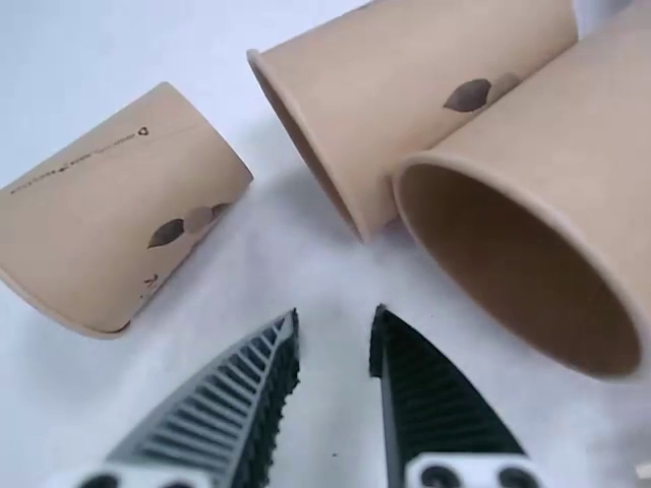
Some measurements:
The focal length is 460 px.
Which has the lower depth value, the spot at (634,130) or the spot at (58,253)?
Answer: spot at (634,130)
Guess how far the spot at (93,305) is from the lens. (Unit: centimeters) Leave out the unit.
Answer: 15.3
Find the distance between the spot at (542,21) and the camera. (Unit: centimeters) Leave out the unit.
Answer: 12.3
Give the depth of the spot at (183,178) relative to the camera. (Unit: centimeters) Leave out the unit.
Answer: 15.6
